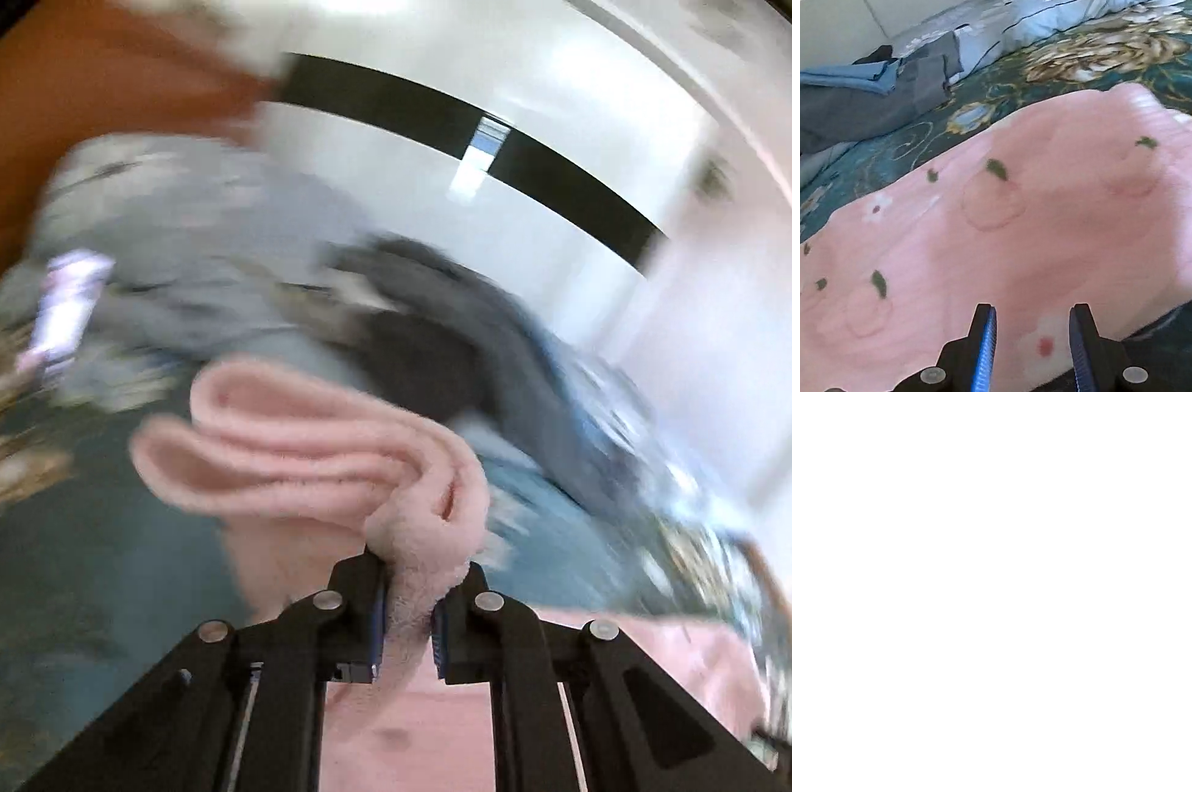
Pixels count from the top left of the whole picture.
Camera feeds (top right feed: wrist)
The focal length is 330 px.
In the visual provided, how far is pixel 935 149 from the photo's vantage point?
1.305ft

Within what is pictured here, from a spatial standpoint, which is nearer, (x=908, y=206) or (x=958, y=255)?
(x=958, y=255)

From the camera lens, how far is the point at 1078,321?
3.95 inches

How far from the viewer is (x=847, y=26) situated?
152.2 cm

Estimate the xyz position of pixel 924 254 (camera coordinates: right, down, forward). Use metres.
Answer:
(-0.046, 0.037, 0.206)

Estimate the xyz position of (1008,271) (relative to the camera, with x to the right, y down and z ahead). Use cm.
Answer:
(0.6, 3.9, 16.9)

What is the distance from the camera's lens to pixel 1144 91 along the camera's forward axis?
0.21 meters

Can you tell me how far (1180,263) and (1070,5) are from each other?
1.703 feet

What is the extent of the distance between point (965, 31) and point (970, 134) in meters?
0.31

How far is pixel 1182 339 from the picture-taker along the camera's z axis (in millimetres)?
133

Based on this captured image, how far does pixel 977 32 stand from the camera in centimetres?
54.2

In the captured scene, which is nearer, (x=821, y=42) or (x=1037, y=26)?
(x=1037, y=26)

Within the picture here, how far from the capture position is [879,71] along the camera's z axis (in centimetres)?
58.2

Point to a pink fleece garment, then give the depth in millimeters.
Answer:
[1031, 203], 185 millimeters

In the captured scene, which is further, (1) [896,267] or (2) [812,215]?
(2) [812,215]

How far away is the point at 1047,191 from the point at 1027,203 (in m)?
0.01

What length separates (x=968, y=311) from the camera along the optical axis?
165 millimetres

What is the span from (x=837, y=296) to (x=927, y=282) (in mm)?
90
